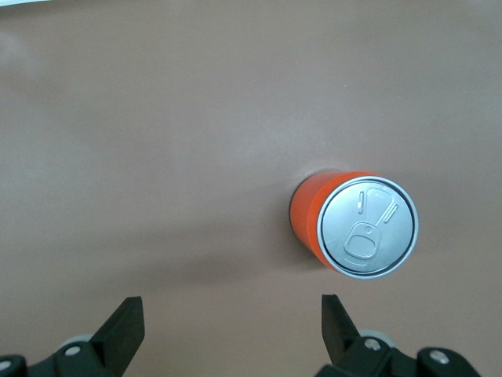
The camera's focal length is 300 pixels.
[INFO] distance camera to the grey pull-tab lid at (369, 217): 19 in
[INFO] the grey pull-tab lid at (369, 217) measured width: 6 in
